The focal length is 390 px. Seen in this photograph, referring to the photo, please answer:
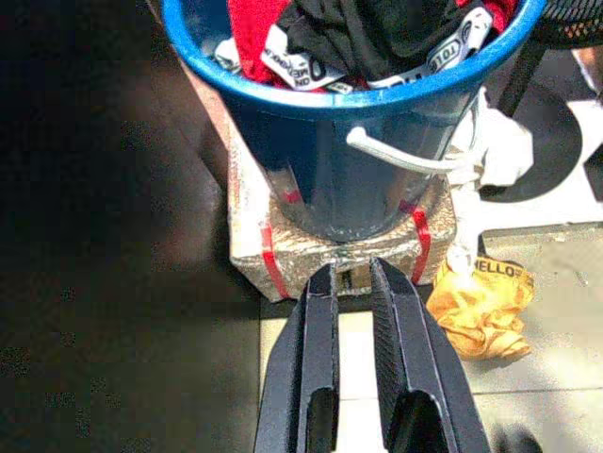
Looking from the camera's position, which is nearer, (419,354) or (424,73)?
(419,354)

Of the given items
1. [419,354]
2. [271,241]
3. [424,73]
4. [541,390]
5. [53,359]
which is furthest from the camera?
[541,390]

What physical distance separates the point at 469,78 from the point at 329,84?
0.133m

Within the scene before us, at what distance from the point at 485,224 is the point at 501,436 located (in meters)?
0.372

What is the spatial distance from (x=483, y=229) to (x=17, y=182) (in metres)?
0.735

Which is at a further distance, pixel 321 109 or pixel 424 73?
pixel 424 73

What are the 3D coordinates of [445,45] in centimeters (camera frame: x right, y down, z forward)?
(10.8, -13.7, 28.9)

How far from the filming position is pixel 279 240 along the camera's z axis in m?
0.535

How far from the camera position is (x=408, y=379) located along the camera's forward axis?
0.069 m

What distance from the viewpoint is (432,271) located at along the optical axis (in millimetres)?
645

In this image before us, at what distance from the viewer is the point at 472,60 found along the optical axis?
0.250 metres

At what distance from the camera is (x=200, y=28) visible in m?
0.365

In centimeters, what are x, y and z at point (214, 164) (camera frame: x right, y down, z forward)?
(-13.6, -9.6, 59.6)

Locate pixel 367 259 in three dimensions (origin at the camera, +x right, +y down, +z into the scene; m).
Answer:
(0.091, 0.045, 0.537)

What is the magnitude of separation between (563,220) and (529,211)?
6.6 centimetres

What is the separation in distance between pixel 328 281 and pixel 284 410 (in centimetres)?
3.8

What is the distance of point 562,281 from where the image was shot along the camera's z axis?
0.738m

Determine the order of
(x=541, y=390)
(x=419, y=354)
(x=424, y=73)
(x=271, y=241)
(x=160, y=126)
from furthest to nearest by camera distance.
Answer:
1. (x=541, y=390)
2. (x=271, y=241)
3. (x=160, y=126)
4. (x=424, y=73)
5. (x=419, y=354)

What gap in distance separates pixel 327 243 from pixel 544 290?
0.486 m

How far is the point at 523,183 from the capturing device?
76.3 centimetres

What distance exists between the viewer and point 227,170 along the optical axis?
644 mm

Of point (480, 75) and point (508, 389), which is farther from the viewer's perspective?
point (508, 389)

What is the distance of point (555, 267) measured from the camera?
750mm
